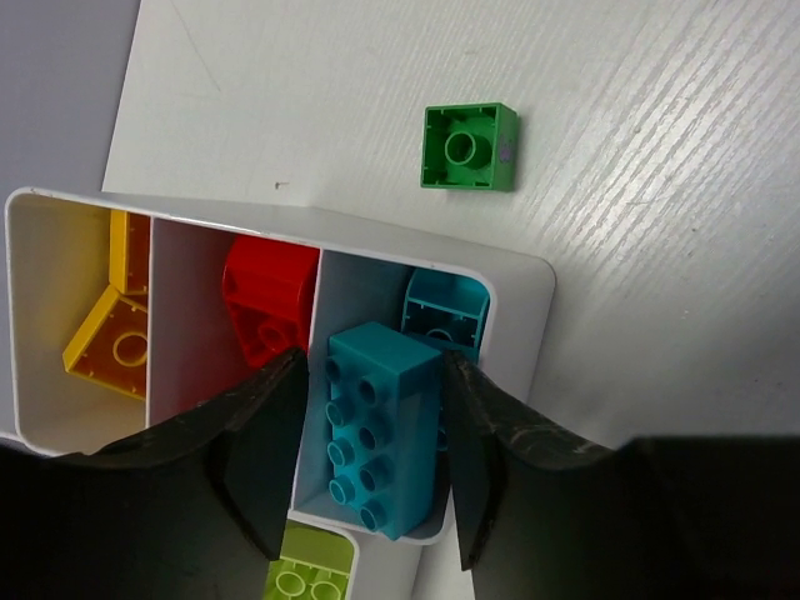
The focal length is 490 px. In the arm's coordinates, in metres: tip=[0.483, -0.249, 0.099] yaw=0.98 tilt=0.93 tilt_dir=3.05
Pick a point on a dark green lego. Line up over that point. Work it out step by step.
Dark green lego: pixel (470, 138)
Going straight down, the gripper lands at: (373, 359)
Offset right in the image ≈ 0.004 m
Offset up in the image ≈ 0.076 m
Image right, in the arm's axes = (cos(yaw), sin(yaw)) = (cos(0.98), sin(0.98)) = (0.557, 0.830)
Image up, in the arm's axes = (-sin(yaw), cos(yaw)) = (-0.830, 0.557)
Move = offset right × image right + offset up × image up = 0.004 × (0.557, 0.830) + 0.076 × (-0.830, 0.557) = (-0.061, 0.046) m
Goal = tip + move = (0.483, -0.249) + (-0.061, 0.046) = (0.422, -0.203) m
Distance to move = √((-0.061)² + 0.046²) = 0.076 m
Lined up to begin with (within 0.02 m)? 0.076 ≥ 0.02, so no
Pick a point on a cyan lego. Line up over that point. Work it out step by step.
Cyan lego: pixel (381, 411)
Going straight down, the gripper lands at: (373, 359)
Offset right in the image ≈ 0.006 m
Offset up in the image ≈ -0.014 m
Image right, in the arm's axes = (cos(yaw), sin(yaw)) = (cos(0.98), sin(0.98)) = (0.557, 0.830)
Image up, in the arm's axes = (-sin(yaw), cos(yaw)) = (-0.830, 0.557)
Move = offset right × image right + offset up × image up = 0.006 × (0.557, 0.830) + (-0.014) × (-0.830, 0.557) = (0.015, -0.003) m
Goal = tip + move = (0.483, -0.249) + (0.015, -0.003) = (0.498, -0.252) m
Distance to move = √(0.015² + (-0.003)²) = 0.015 m
Lined up to begin with (within 0.02 m)? 0.015 < 0.02, so yes
